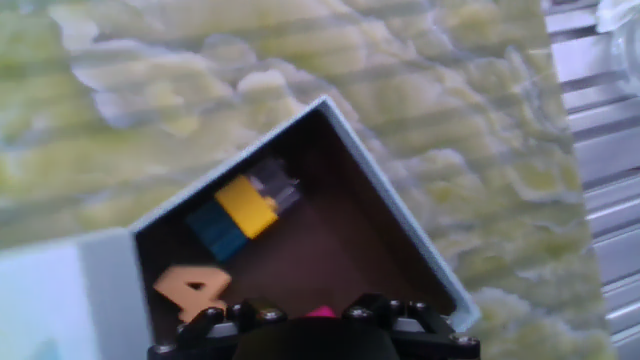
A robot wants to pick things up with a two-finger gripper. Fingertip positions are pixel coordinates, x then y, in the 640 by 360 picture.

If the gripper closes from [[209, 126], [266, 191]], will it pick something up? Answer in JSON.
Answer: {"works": true}

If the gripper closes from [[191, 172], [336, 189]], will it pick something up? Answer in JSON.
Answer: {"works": false, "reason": "finger_hits_object"}

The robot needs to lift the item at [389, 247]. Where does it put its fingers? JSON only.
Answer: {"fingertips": [[315, 162], [364, 134]]}

